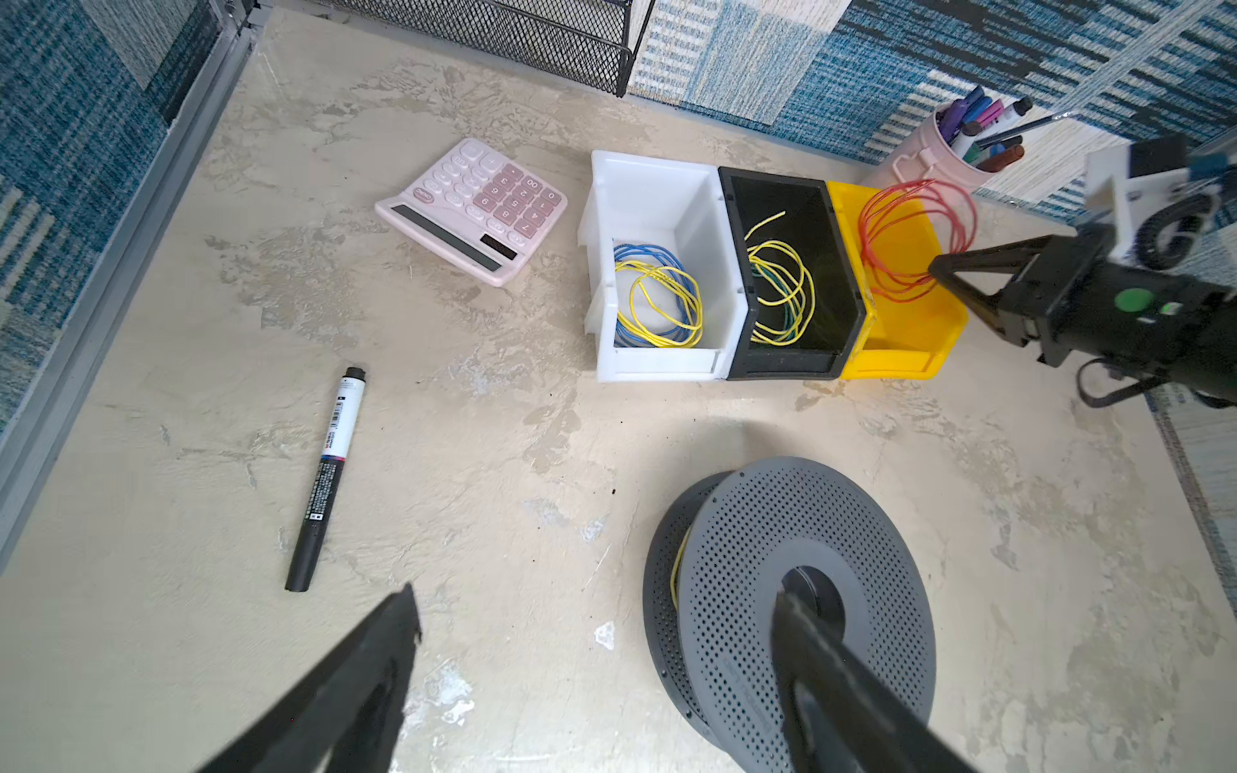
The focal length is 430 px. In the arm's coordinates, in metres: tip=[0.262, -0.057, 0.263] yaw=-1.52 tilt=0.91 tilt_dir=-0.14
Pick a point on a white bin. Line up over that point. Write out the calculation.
White bin: pixel (654, 202)
Spot straight below the gripper: (508, 593)
Offset right in the picture ≈ 0.112 m
Offset up in the picture ≈ 0.318 m
Picture right, in the arm's axes = (cos(yaw), sin(yaw)) = (cos(-1.52), sin(-1.52)) = (0.051, -0.999)
Picture up, in the arm's axes = (-sin(yaw), cos(yaw)) = (0.999, 0.051)
Move = offset right × picture right + offset up × picture up = 0.112 × (0.051, -0.999) + 0.318 × (0.999, 0.051) = (0.323, -0.096) m
Target = tip + move = (0.262, -0.057) + (0.323, -0.096) = (0.585, -0.153) m
Length of the move = √(0.323² + (-0.096)²) = 0.337 m
Lined up already (within 0.02 m)? 0.337 ≥ 0.02, so no
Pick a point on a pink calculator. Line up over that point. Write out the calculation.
Pink calculator: pixel (479, 207)
Spot straight below the gripper: (508, 593)
Offset right in the picture ≈ -0.049 m
Offset up in the picture ≈ 0.298 m
Picture right, in the arm's axes = (cos(yaw), sin(yaw)) = (cos(-1.52), sin(-1.52)) = (0.051, -0.999)
Picture up, in the arm's axes = (-sin(yaw), cos(yaw)) = (0.999, 0.051)
Move = offset right × picture right + offset up × picture up = -0.049 × (0.051, -0.999) + 0.298 × (0.999, 0.051) = (0.295, 0.064) m
Target = tip + move = (0.262, -0.057) + (0.295, 0.064) = (0.557, 0.007) m
Length of the move = √(0.295² + 0.064²) = 0.302 m
Lined up already (within 0.02 m)? 0.302 ≥ 0.02, so no
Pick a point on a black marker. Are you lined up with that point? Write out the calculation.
Black marker: pixel (311, 538)
Spot straight below the gripper: (508, 593)
Offset right in the picture ≈ -0.133 m
Offset up in the picture ≈ 0.033 m
Picture right, in the arm's axes = (cos(yaw), sin(yaw)) = (cos(-1.52), sin(-1.52)) = (0.051, -0.999)
Picture up, in the arm's axes = (-sin(yaw), cos(yaw)) = (0.999, 0.051)
Move = offset right × picture right + offset up × picture up = -0.133 × (0.051, -0.999) + 0.033 × (0.999, 0.051) = (0.026, 0.135) m
Target = tip + move = (0.262, -0.057) + (0.026, 0.135) = (0.288, 0.078) m
Length of the move = √(0.026² + 0.135²) = 0.137 m
Lined up (within 0.02 m)? 0.137 ≥ 0.02, so no
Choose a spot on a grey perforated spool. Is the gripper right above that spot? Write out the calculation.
Grey perforated spool: pixel (788, 513)
Spot straight below the gripper: (508, 593)
Offset right in the picture ≈ 0.195 m
Offset up in the picture ≈ 0.047 m
Picture right, in the arm's axes = (cos(yaw), sin(yaw)) = (cos(-1.52), sin(-1.52)) = (0.051, -0.999)
Picture up, in the arm's axes = (-sin(yaw), cos(yaw)) = (0.999, 0.051)
Move = offset right × picture right + offset up × picture up = 0.195 × (0.051, -0.999) + 0.047 × (0.999, 0.051) = (0.057, -0.192) m
Target = tip + move = (0.262, -0.057) + (0.057, -0.192) = (0.319, -0.249) m
Length of the move = √(0.057² + (-0.192)²) = 0.200 m
Lined up (within 0.02 m)? 0.200 ≥ 0.02, so no
